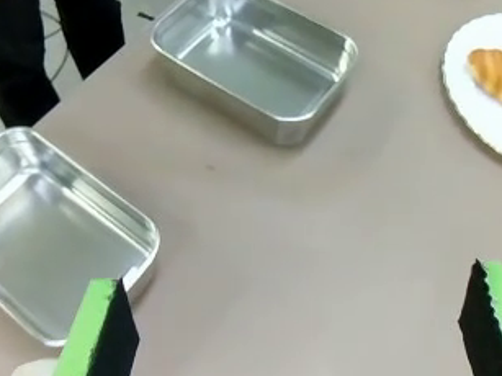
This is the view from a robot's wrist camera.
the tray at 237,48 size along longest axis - 7 inches
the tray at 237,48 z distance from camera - 25 inches
